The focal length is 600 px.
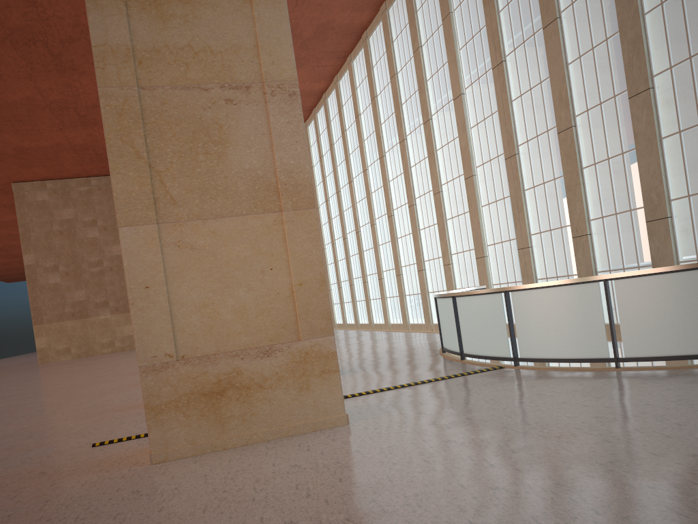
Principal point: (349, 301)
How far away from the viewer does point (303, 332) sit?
9.59 meters

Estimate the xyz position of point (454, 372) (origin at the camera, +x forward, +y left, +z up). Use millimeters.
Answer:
(13661, -2385, -1613)

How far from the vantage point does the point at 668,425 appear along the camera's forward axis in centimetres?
708

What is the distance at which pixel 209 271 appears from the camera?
9245mm

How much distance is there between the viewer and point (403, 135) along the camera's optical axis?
105 ft

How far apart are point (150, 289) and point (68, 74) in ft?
106

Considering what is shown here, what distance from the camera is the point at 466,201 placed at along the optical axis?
88.2 feet

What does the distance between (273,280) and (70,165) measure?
5187 cm

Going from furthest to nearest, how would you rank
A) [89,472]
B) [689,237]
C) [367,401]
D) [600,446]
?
[689,237] → [367,401] → [89,472] → [600,446]

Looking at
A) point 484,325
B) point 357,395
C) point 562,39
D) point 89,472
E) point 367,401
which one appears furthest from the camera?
point 562,39

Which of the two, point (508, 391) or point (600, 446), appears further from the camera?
point (508, 391)

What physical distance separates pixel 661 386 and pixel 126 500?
7.76 m

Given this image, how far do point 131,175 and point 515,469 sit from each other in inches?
263

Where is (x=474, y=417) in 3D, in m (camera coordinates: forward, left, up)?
(8.95, -1.86, -1.71)

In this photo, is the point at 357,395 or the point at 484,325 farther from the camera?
the point at 484,325

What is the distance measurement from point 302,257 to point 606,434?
16.7 ft

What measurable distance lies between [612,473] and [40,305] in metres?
60.8

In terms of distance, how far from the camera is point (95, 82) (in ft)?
122

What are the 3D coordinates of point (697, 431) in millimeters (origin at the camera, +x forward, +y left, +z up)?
(6683, -3863, -1439)

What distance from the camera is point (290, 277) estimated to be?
959 centimetres

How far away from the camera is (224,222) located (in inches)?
367

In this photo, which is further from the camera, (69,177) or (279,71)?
(69,177)

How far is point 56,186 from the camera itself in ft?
190
